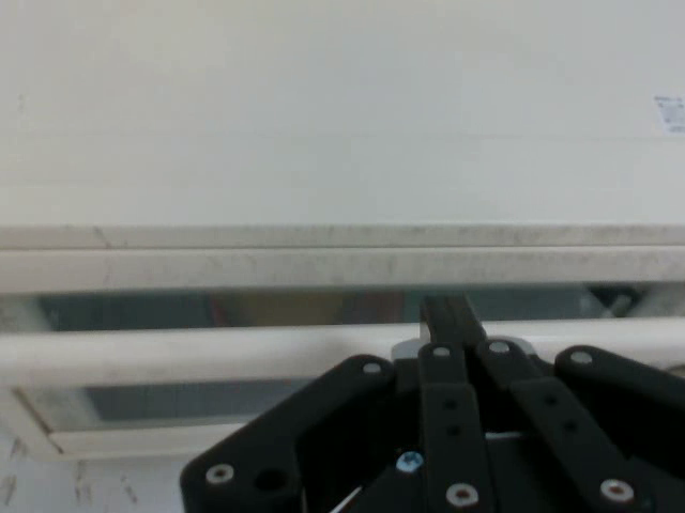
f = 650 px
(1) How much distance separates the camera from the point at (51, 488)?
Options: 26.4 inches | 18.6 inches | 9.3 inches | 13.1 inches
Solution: 18.6 inches
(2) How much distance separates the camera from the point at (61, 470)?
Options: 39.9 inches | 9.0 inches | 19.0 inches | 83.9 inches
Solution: 19.0 inches
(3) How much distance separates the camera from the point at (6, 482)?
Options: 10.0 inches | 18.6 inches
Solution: 18.6 inches
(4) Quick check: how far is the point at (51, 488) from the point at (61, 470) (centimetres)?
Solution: 1.4 centimetres
